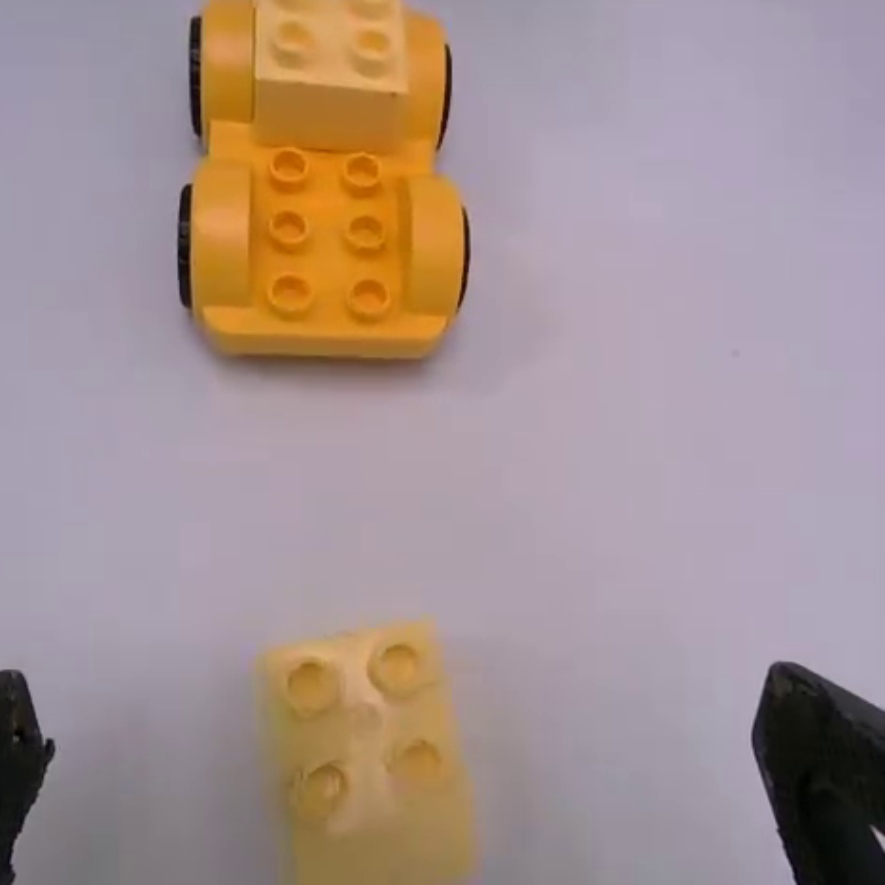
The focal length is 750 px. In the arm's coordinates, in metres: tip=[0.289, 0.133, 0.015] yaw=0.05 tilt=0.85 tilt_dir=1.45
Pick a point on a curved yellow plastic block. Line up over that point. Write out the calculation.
Curved yellow plastic block: at (373, 795)
Spot straight below the gripper: (359, 719)
Offset right in the picture ≈ 0.002 m
Offset up in the picture ≈ -0.012 m
Picture right, in the arm's axes = (cos(yaw), sin(yaw)) = (cos(0.05), sin(0.05)) = (0.999, 0.050)
Picture up, in the arm's axes = (-sin(yaw), cos(yaw)) = (-0.050, 0.999)
Move = offset right × picture right + offset up × picture up = 0.002 × (0.999, 0.050) + (-0.012) × (-0.050, 0.999) = (0.003, -0.012) m
Target = tip + move = (0.289, 0.133) + (0.003, -0.012) = (0.292, 0.121) m
Length of the move = √(0.003² + (-0.012)²) = 0.012 m
Lined up before moving (within 0.02 m)? 0.012 < 0.02, so yes
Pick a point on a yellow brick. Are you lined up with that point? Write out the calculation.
Yellow brick: at (329, 61)
Spot straight below the gripper: (359, 719)
Offset right in the picture ≈ -0.012 m
Offset up in the picture ≈ 0.128 m
Picture right, in the arm's axes = (cos(yaw), sin(yaw)) = (cos(0.05), sin(0.05)) = (0.999, 0.050)
Picture up, in the arm's axes = (-sin(yaw), cos(yaw)) = (-0.050, 0.999)
Move = offset right × picture right + offset up × picture up = -0.012 × (0.999, 0.050) + 0.128 × (-0.050, 0.999) = (-0.018, 0.127) m
Target = tip + move = (0.289, 0.133) + (-0.018, 0.127) = (0.271, 0.260) m
Length of the move = √((-0.018)² + 0.127²) = 0.128 m
Lined up (within 0.02 m)? 0.128 ≥ 0.02, so no
